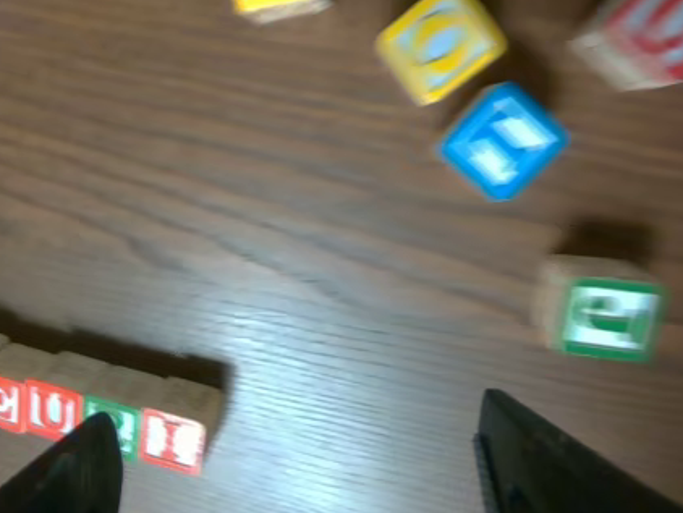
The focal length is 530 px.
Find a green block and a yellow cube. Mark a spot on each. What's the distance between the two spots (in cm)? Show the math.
Green block: pixel (612, 305), depth ≈ 18.8 cm
Yellow cube: pixel (442, 41), depth ≈ 17.6 cm
Gap in the image plane ≈ 11.1 cm
Depth gap = 18.8 - 17.6 = 1.2 cm
Straight-line distance = √(gap in the image plane² + depth gap²) = √(11.1² + 1.2²) = 11.2 cm
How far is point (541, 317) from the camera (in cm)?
21.7
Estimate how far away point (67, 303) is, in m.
0.271
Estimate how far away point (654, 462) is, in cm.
23.0
